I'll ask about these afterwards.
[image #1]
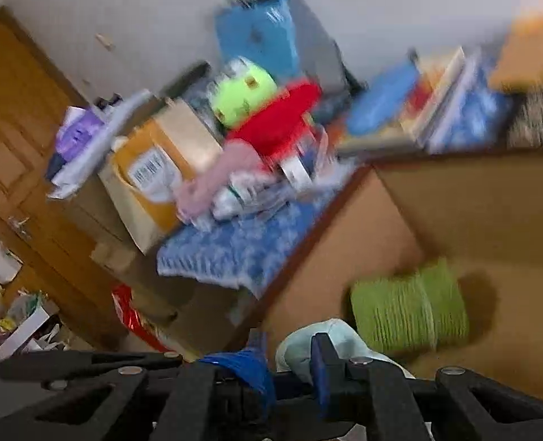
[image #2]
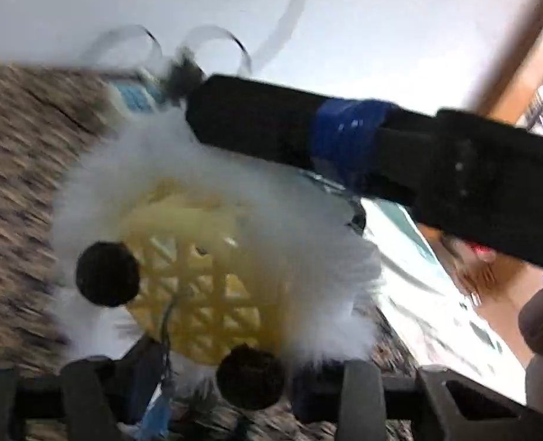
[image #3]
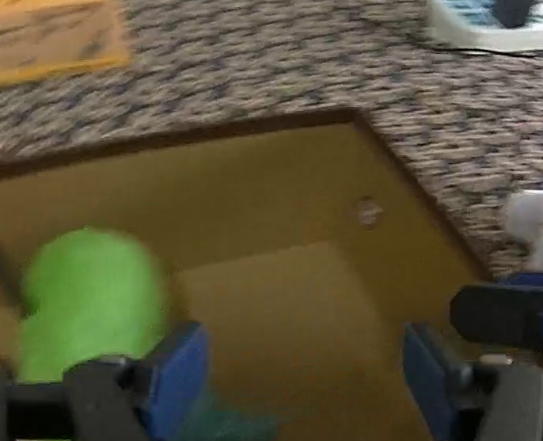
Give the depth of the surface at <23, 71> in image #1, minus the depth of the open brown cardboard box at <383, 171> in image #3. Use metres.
1.683
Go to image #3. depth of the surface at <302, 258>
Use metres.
0.394
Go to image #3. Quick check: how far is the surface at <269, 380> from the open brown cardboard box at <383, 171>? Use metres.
0.135
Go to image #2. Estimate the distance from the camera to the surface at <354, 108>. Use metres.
0.093
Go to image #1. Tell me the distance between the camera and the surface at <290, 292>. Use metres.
0.258
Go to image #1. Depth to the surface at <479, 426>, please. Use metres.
0.060
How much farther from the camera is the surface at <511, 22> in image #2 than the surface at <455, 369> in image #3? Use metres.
0.997
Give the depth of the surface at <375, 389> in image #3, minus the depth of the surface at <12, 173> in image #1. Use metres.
-1.732
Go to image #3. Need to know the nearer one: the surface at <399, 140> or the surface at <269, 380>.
surface at <269, 380>
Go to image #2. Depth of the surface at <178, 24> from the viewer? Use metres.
0.654
